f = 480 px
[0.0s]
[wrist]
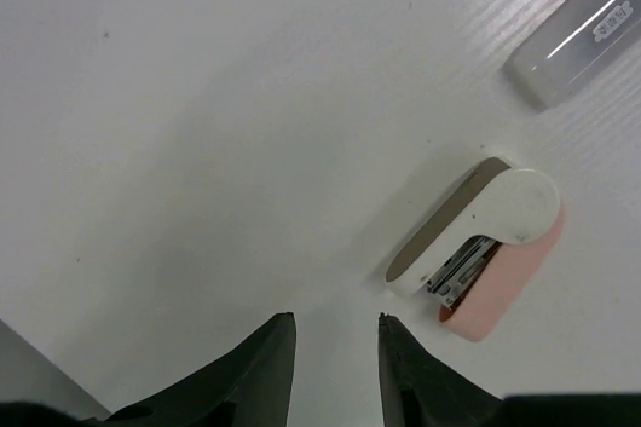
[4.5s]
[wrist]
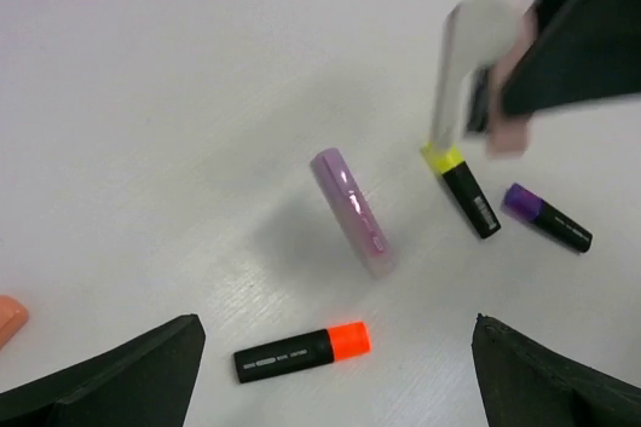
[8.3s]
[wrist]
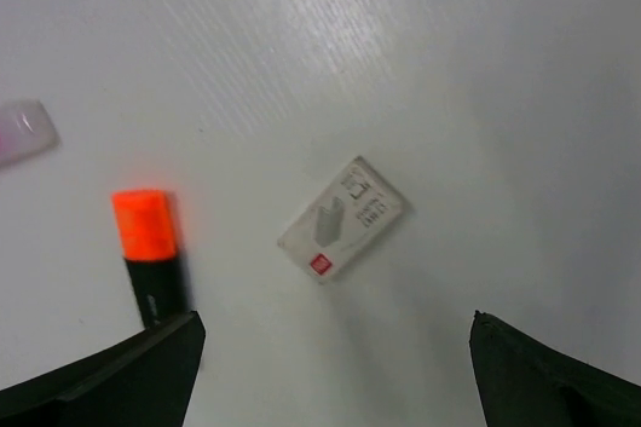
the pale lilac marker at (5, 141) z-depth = 9 inches
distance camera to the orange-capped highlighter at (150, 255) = 9 inches
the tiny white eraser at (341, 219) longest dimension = 2 inches
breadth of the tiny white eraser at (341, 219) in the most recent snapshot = 1 inch
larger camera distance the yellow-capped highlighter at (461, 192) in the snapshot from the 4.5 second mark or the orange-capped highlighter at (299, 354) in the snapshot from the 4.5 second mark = The yellow-capped highlighter
